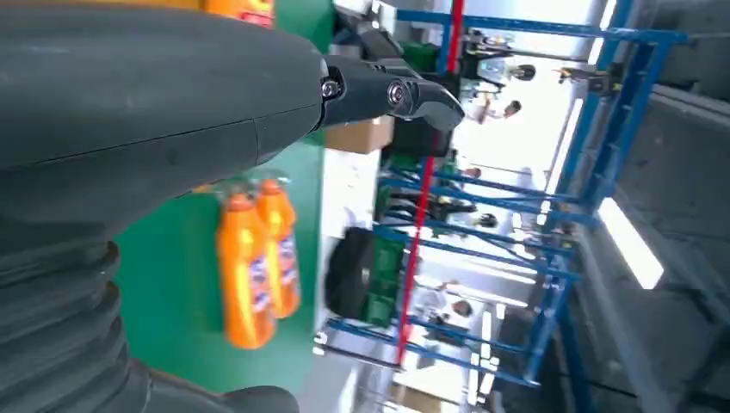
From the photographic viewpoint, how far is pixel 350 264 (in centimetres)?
112.0
